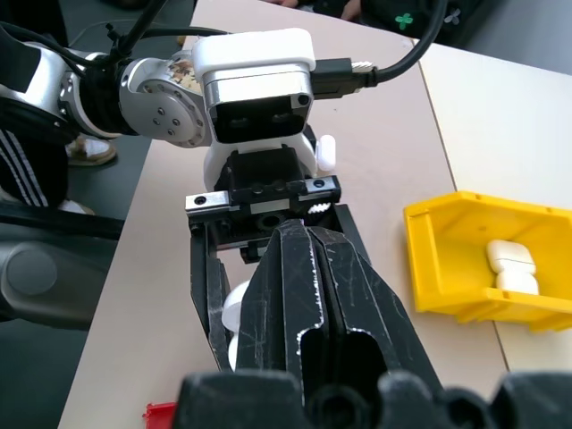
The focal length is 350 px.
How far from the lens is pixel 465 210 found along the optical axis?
1.193 feet

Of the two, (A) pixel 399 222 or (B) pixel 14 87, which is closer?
(B) pixel 14 87

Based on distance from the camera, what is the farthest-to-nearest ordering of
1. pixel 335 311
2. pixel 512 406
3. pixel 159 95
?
pixel 159 95 → pixel 335 311 → pixel 512 406

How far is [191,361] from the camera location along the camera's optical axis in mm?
289

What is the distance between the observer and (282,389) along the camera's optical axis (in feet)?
0.14

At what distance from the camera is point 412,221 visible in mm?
365

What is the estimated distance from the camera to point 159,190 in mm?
364

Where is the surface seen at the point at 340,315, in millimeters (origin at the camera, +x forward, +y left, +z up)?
(62, -10, -18)

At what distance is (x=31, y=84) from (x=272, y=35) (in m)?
0.23

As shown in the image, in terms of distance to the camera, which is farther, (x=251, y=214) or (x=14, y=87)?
(x=14, y=87)

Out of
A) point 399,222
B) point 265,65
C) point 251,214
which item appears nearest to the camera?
point 265,65

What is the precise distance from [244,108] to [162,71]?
0.422 ft

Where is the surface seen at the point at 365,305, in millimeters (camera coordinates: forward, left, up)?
(64, -15, -17)

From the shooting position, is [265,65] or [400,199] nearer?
[265,65]

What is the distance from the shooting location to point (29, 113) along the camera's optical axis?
27.0 centimetres

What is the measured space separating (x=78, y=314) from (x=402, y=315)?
476 mm

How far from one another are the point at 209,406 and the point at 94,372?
286 mm

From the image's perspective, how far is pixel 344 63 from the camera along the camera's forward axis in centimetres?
16.4

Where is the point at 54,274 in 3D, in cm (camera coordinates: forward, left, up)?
(41.6, 27.1, -7.4)

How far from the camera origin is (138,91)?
0.24 metres

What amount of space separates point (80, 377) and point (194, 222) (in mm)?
197

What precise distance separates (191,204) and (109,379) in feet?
0.65

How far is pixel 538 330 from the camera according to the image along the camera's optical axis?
0.35m
